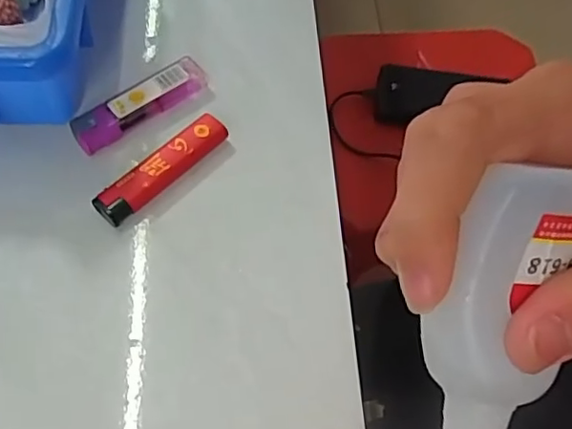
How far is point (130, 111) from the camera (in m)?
0.305
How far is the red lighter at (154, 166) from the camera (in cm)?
29.3
